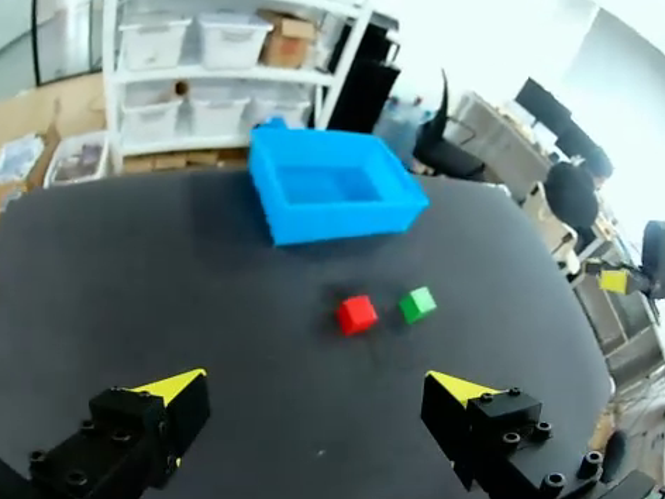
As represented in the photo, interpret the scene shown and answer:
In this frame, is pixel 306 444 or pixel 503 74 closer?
pixel 306 444

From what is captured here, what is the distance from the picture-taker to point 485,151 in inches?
110.34

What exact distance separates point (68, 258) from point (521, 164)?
3.26 meters

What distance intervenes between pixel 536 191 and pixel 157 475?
78.79 inches

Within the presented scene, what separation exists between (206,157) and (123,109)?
1.766ft

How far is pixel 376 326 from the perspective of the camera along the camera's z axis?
34.5 cm

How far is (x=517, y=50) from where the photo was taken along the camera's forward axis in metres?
1.95

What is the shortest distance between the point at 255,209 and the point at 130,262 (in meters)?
0.18

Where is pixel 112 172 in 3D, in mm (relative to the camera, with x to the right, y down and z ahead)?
(-1159, -430, 1225)

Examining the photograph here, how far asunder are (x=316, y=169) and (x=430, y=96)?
222.5 cm

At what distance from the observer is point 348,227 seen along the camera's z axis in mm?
399

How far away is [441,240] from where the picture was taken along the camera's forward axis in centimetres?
50.2

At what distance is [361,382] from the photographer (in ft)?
0.96

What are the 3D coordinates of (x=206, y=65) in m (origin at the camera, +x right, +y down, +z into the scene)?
(-0.526, -0.804, 1.020)

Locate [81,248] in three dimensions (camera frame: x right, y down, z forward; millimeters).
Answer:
(-293, -6, 257)

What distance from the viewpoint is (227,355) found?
0.26 meters

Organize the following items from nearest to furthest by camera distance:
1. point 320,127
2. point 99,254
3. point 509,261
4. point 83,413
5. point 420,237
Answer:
point 83,413 < point 99,254 < point 420,237 < point 509,261 < point 320,127

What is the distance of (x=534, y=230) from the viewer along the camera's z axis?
715 millimetres

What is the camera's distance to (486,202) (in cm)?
68.7

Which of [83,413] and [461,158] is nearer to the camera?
[83,413]

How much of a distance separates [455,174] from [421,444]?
1463 millimetres

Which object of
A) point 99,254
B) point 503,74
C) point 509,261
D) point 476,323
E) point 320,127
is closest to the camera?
point 99,254

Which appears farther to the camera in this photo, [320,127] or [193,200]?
[320,127]
